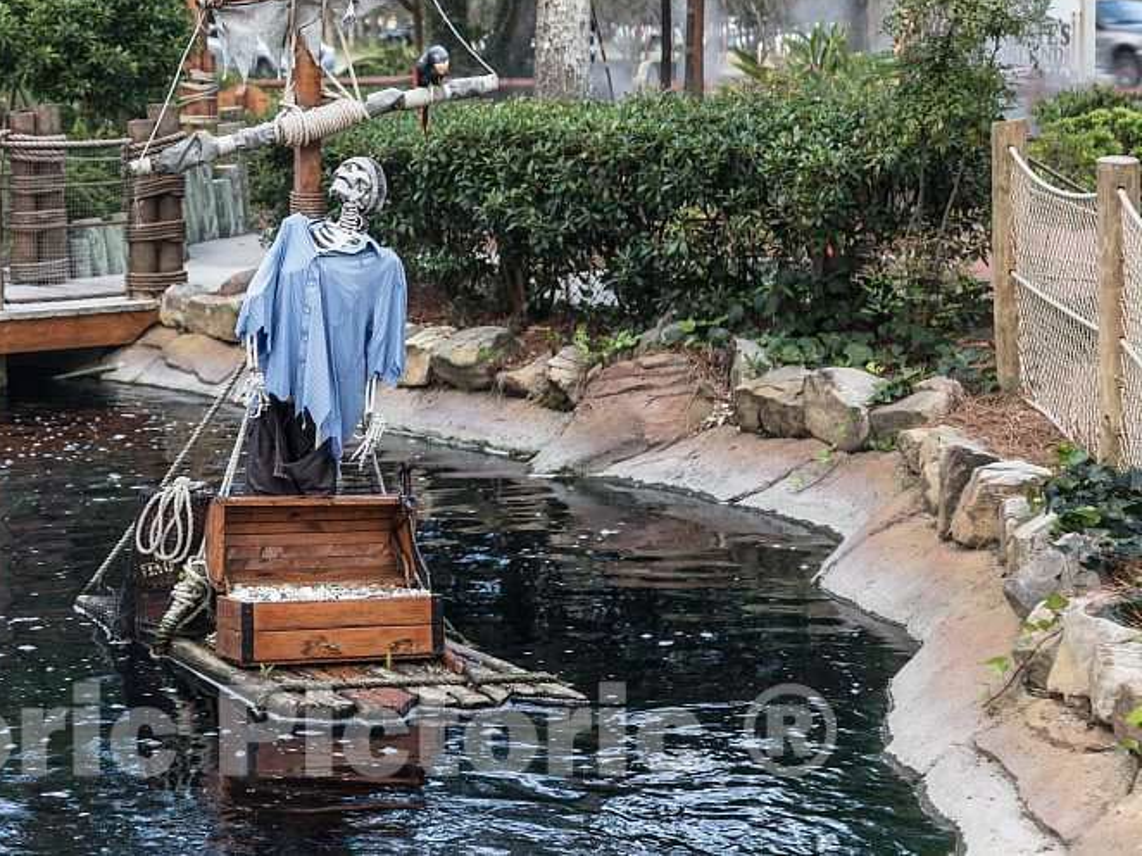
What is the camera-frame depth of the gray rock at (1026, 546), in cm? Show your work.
Edge pixels: (1002, 554), (1056, 522)
Real size across the view ≈ 28.1 cm
Apparent size = √((1056 - 1002)² + (554 - 522)²) = 63 px
Focal length ≈ 2310 px
Distance from the camera = focal length · real size / apparent size = 2310 · 28.1 / 63 = 1030.3 cm
